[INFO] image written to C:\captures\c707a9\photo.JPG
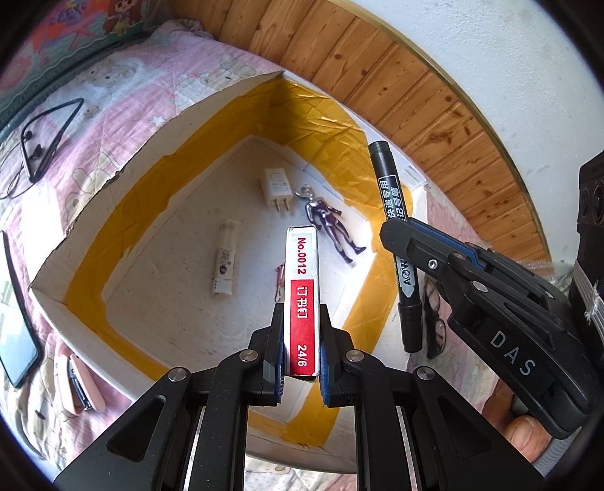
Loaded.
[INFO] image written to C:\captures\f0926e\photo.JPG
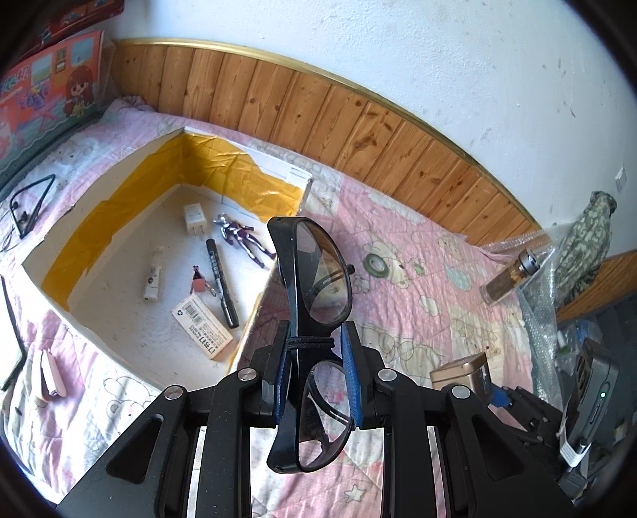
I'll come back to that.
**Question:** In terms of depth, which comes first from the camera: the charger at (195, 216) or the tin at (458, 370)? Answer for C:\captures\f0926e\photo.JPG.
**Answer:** tin

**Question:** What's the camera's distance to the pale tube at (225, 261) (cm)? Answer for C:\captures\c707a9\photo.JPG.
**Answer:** 22

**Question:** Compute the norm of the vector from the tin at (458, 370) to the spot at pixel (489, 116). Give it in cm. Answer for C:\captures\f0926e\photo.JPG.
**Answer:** 61

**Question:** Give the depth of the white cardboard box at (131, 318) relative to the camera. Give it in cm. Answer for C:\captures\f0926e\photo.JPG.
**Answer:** 23

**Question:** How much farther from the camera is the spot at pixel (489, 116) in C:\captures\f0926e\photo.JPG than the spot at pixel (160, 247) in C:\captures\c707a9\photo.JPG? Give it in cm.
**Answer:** 21

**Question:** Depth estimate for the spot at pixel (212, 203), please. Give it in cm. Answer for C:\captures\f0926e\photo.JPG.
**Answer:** 38

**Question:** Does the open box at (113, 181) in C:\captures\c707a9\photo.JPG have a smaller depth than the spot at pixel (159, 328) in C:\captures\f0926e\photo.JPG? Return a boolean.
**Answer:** true

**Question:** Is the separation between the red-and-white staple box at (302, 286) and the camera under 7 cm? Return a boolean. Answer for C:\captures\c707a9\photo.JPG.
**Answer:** false

